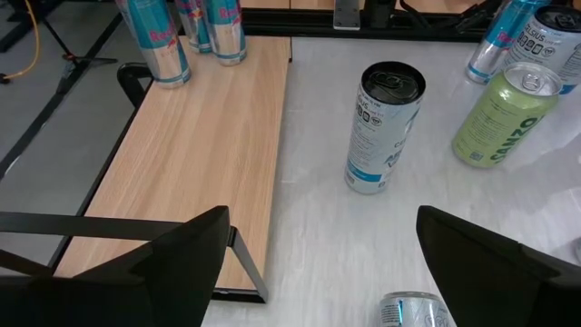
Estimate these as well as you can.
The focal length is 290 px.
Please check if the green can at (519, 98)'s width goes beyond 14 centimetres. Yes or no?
no

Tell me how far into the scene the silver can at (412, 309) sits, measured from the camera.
24.0 centimetres

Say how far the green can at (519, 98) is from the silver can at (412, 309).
23.5 centimetres

